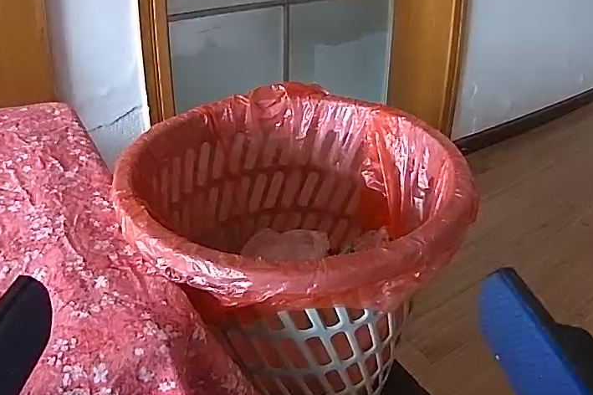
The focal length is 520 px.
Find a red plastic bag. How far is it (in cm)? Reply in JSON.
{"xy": [293, 171], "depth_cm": 54.7}
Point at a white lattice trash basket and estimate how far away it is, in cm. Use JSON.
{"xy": [319, 363], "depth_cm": 35.8}
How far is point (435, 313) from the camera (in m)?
1.16
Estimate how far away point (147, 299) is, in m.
0.29
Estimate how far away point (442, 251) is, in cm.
31.5
